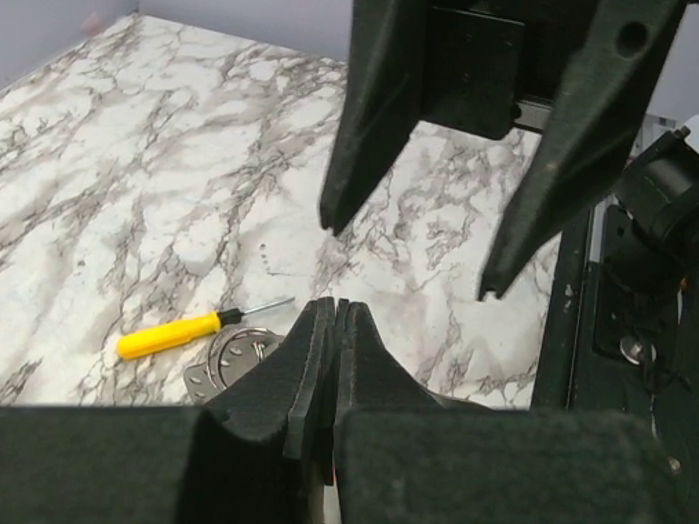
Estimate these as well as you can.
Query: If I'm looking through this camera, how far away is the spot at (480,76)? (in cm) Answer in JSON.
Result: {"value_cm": 20.0}
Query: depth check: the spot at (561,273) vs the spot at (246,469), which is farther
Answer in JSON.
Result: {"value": "spot at (561,273)"}
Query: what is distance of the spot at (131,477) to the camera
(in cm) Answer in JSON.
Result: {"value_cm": 3.1}
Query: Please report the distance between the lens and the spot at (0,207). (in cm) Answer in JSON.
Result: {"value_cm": 55.1}
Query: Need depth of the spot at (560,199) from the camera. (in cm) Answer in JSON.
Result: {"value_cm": 15.7}
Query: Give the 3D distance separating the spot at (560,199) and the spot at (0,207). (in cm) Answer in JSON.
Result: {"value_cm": 57.4}
